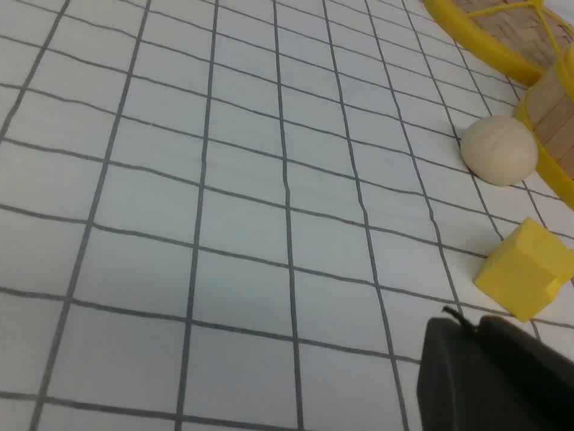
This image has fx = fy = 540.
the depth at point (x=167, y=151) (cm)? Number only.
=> 27.3
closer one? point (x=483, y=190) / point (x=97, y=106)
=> point (x=97, y=106)
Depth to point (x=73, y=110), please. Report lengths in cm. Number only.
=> 26.7
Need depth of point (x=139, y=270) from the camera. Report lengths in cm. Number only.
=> 21.7
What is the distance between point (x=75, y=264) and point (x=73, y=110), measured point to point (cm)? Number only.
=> 9.6
